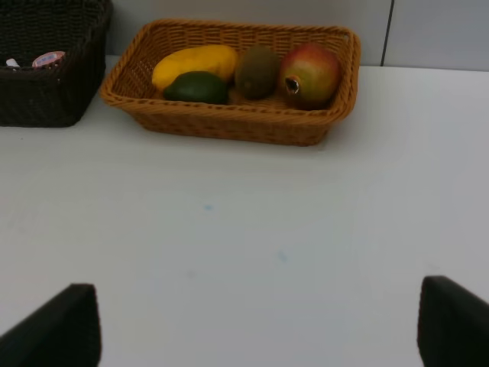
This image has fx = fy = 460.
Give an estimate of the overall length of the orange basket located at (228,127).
Around 11.7 inches

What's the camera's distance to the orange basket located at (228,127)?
Around 21.6 inches

